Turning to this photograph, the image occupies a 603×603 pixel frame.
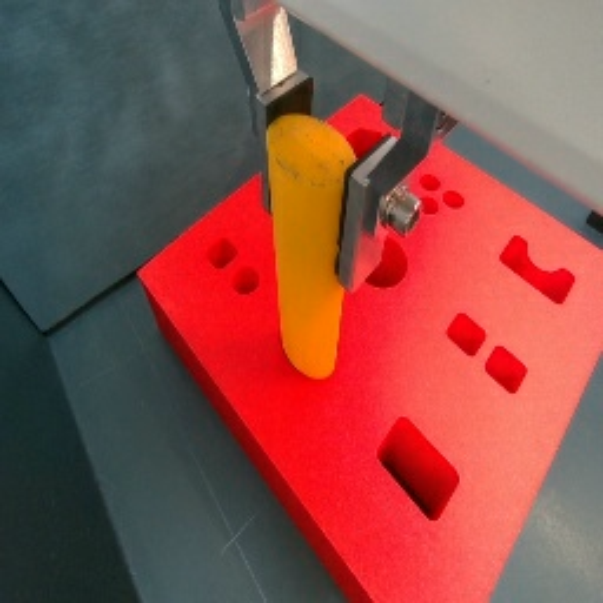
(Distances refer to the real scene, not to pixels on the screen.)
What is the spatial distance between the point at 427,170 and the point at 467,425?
157 millimetres

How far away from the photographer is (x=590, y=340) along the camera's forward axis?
21.4 centimetres

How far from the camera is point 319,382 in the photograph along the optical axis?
203 mm

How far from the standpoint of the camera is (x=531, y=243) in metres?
0.249

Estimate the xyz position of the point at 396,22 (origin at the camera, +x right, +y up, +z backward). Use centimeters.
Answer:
(1.9, 3.9, -6.8)

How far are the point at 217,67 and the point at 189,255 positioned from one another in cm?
15.2

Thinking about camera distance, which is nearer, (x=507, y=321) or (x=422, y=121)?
(x=422, y=121)

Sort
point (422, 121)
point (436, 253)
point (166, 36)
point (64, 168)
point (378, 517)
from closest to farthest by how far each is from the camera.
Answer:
point (422, 121) < point (378, 517) < point (436, 253) < point (64, 168) < point (166, 36)

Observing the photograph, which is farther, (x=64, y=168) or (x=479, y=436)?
(x=64, y=168)

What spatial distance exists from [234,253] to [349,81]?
0.222m

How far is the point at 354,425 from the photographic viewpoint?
191mm

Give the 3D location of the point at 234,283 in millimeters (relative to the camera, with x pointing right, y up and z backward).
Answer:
(-39, 10, -240)

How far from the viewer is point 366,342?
0.214m

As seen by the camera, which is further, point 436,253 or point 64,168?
point 64,168

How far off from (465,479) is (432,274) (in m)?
0.099

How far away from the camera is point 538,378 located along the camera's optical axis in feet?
0.665

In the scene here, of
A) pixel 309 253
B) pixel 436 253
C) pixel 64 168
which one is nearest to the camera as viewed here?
pixel 309 253

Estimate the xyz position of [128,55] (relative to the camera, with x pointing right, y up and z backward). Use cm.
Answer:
(-13.1, 14.7, -28.8)

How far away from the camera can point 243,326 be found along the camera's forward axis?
0.221m

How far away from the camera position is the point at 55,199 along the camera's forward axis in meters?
0.272

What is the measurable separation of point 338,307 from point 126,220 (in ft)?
0.694

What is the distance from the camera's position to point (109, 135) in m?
0.286

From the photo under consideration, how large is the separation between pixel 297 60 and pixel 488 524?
32.8cm
